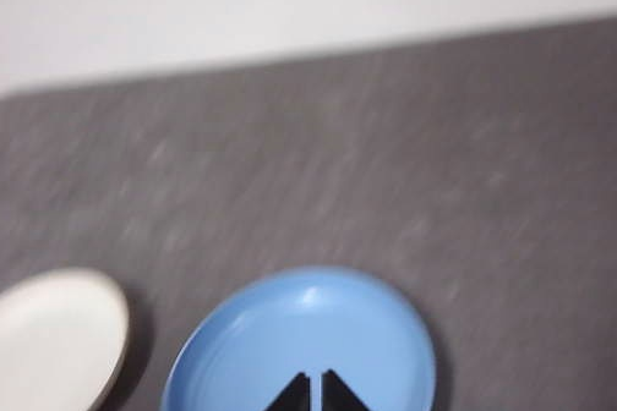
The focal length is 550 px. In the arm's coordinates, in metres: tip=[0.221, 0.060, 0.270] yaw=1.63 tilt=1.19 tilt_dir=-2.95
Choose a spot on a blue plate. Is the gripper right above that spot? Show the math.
Blue plate: pixel (310, 321)
Spot straight below the gripper: below the image
Error right in the image ~ -0.079 m
Error up in the image ~ 0.219 m
Image right, in the arm's axes = (cos(yaw), sin(yaw)) = (cos(1.63), sin(1.63)) = (-0.059, 0.998)
Image up, in the arm's axes = (-sin(yaw), cos(yaw)) = (-0.998, -0.059)
Move = error right * image right + error up * image up = -0.079 * (-0.059, 0.998) + 0.219 * (-0.998, -0.059) = (-0.214, -0.092) m
New position = tip + move = (0.221, 0.060) + (-0.214, -0.092) = (0.007, -0.032) m
Distance to move = sqrt((-0.214)**2 + (-0.092)**2) = 0.233 m
Lined up (within 0.02 m)? 0.233 >= 0.02, so no
